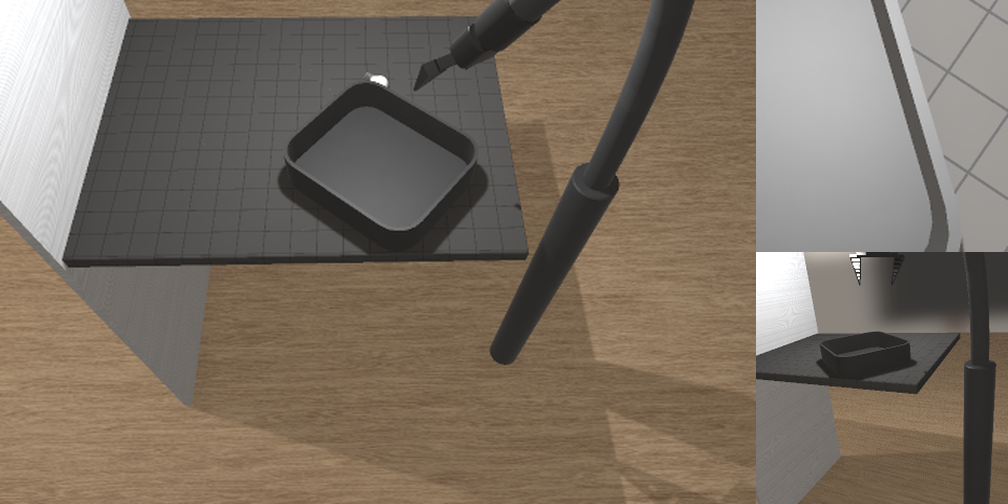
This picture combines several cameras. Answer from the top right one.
What depth would a depth sensor at the camera report for the spot at (886, 214)?
Answer:
39.3 centimetres
Please report the distance between the lens and the spot at (850, 243).
Answer:
39.1 centimetres
Could you tell me how far apart the spot at (966, 51) and the spot at (835, 239) really are?
Answer:
15.3 centimetres
I'd like to know the distance between the spot at (850, 243) and the spot at (886, 214).
Answer:
3.1 centimetres
Guess how far the spot at (966, 51) is from the lens.
Answer:
40.6 centimetres
Give me the range from the camera to the spot at (835, 239).
Answer:
39.0 centimetres
